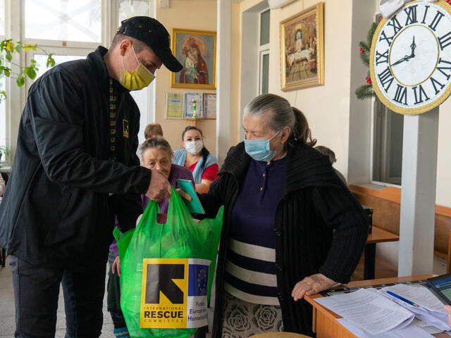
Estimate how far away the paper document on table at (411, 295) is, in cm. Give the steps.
Edge pixels: (385, 286), (444, 313)
Real span parallel to the image plane ≈ 21.8 cm
Apparent span = √((444 − 385)² + (313 − 286)²) = 65 px
Focal length ≈ 430 px
Distance = focal length × real span ÷ apparent span = 430 × 21.8 ÷ 65 = 144.2 cm
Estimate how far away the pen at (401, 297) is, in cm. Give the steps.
Edge pixels: (386, 291), (417, 306)
Real span parallel to the image plane ≈ 11.2 cm
Apparent span = √((417 − 386)² + (306 − 291)²) = 34 px
Distance = focal length × real span ÷ apparent span = 430 × 11.2 ÷ 34 = 141.6 cm
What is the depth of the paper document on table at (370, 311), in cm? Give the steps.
Edge pixels: (314, 299), (413, 317)
Real span parallel to the image plane ≈ 31.4 cm
Apparent span = √((413 − 314)² + (317 − 299)²) = 101 px
Distance = focal length × real span ÷ apparent span = 430 × 31.4 ÷ 101 = 133.7 cm
